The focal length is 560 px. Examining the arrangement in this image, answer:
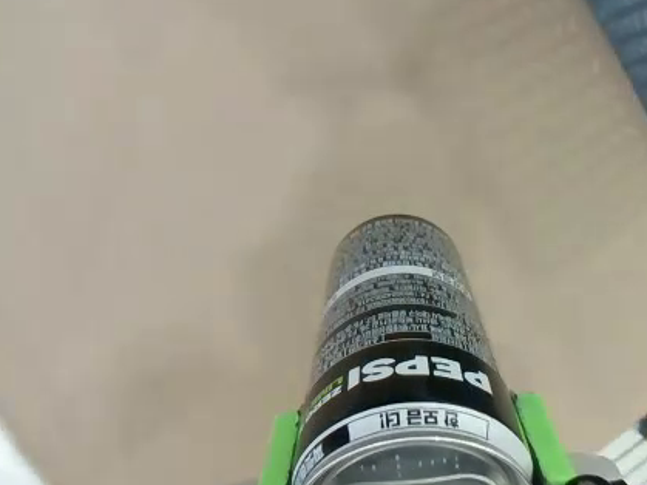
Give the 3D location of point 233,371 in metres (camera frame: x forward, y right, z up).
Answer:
(0.365, -0.061, -0.085)

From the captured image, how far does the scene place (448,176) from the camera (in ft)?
1.157

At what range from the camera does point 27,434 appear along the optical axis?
14.49 inches

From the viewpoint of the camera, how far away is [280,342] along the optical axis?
364 mm

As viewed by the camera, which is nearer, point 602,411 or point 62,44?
point 62,44

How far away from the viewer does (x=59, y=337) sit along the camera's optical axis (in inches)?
14.18

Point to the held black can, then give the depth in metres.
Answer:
[408,386], 0.114 metres

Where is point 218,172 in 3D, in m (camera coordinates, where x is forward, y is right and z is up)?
(0.350, -0.067, 0.044)

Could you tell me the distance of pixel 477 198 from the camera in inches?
13.96

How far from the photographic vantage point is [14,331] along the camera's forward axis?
1.177 feet

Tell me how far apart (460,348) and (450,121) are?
0.245m

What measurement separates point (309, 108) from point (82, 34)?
164mm

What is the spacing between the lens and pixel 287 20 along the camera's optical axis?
339mm

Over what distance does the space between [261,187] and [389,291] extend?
0.677ft

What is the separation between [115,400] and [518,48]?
0.366m

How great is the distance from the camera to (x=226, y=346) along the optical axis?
14.30 inches
